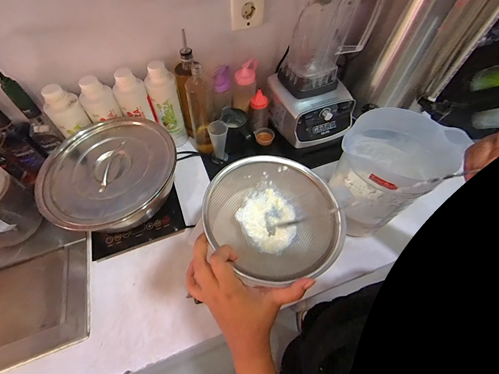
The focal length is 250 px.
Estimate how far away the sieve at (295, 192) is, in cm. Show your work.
Edge pixels: (201, 220), (344, 220)
Physical size ~ 21.9 cm
Size in the image = 344 - 201 = 143 px
Depth = focal length * physical size / size in the image = 250 * 21.9 / 143 = 38.3 cm
